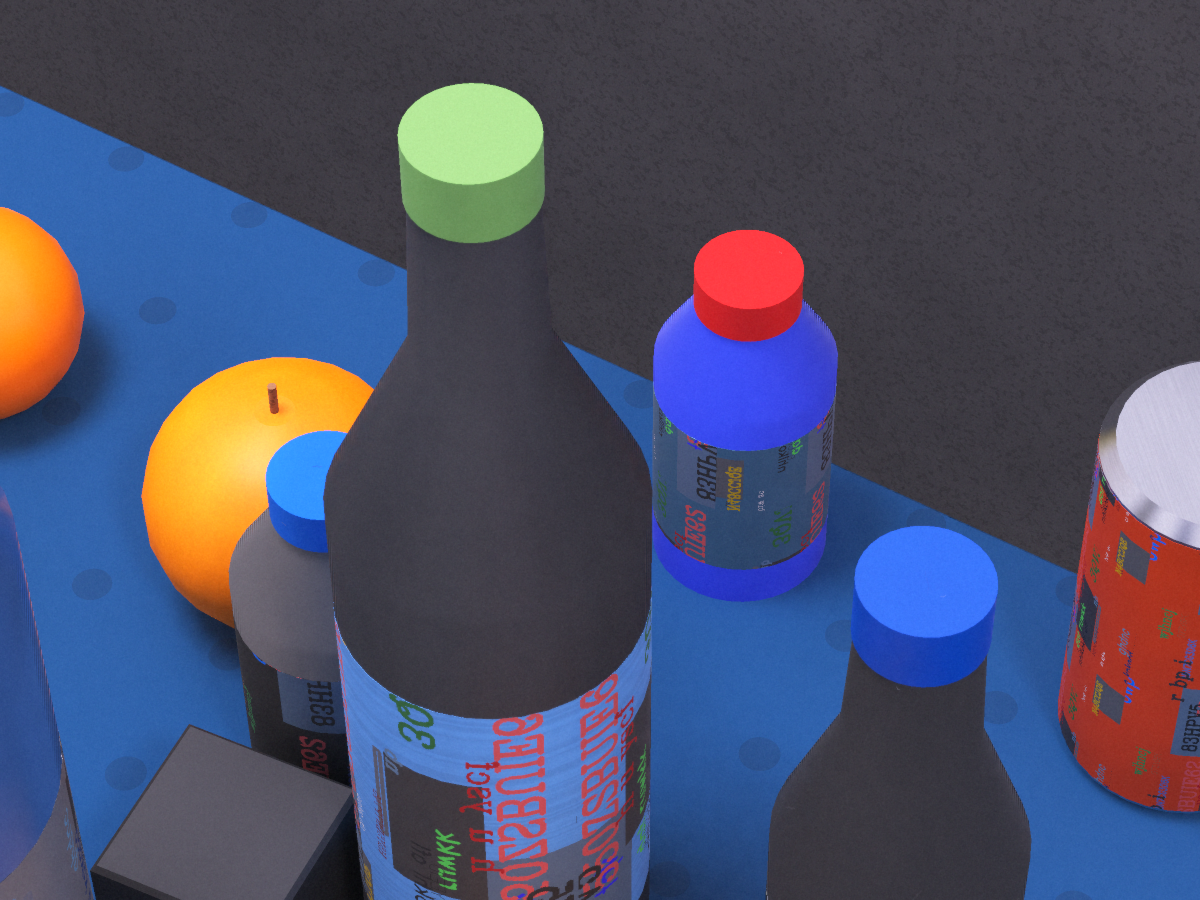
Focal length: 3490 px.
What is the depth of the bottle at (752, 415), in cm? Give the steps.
Actual size ≈ 5.1 cm
Opposite edges: (653, 412), (833, 418)
Size in pixels = √((833 - 653)² + (418 - 412)²) = 180 px
Distance = focal length × actual size / size in pixels = 3490 × 5.1 / 180 = 98.9 cm
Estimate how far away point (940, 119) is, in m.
1.318
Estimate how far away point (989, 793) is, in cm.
77.2
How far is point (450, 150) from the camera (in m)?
0.715
